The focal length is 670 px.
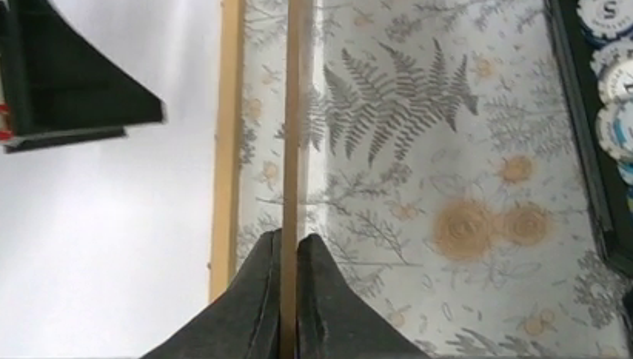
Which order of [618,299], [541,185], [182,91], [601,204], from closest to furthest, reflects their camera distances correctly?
1. [601,204]
2. [618,299]
3. [541,185]
4. [182,91]

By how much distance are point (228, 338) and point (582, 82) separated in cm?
38.8

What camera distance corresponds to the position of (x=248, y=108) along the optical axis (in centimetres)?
54.8

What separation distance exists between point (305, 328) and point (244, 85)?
476mm

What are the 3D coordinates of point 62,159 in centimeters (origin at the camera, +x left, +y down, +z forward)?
(22.9, -1.8, 59.0)

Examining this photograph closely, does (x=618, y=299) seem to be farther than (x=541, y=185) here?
No

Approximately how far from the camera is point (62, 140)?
1.436ft

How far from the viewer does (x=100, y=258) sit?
1.808 ft

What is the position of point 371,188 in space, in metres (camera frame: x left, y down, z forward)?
(-0.040, 0.007, 0.497)

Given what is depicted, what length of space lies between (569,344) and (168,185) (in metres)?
0.323

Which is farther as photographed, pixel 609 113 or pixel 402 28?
pixel 402 28

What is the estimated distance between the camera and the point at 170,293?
0.523 metres

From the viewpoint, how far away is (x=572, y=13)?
0.437 metres

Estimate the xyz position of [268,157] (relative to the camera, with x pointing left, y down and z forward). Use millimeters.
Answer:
(39, -17, 530)

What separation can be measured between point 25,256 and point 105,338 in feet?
0.373

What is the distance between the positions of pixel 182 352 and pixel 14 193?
22.71 inches

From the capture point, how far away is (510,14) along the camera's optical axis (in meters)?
0.501

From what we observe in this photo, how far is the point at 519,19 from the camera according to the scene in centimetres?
49.7

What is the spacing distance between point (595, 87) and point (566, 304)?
0.140 metres

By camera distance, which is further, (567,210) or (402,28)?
(402,28)

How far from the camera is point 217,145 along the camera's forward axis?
0.540m

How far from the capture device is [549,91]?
1.565ft

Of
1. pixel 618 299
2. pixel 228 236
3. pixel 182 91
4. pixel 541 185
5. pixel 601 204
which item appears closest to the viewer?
pixel 601 204
